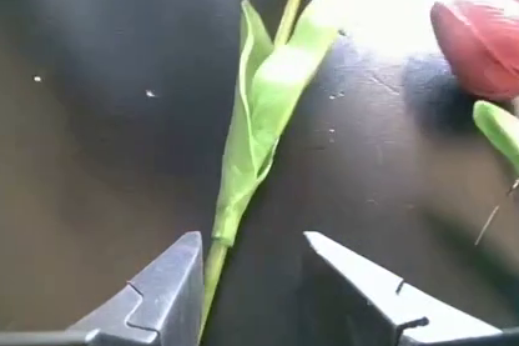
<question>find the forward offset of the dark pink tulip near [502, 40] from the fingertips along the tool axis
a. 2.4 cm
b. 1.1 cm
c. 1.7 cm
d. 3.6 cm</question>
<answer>d</answer>
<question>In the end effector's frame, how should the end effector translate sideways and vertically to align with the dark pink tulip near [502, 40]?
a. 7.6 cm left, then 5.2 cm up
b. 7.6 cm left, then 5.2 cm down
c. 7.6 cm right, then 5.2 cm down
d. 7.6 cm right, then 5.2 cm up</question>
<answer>d</answer>
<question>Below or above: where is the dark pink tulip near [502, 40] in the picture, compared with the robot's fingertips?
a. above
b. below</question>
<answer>a</answer>
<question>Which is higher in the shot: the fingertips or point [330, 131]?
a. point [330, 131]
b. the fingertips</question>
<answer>a</answer>
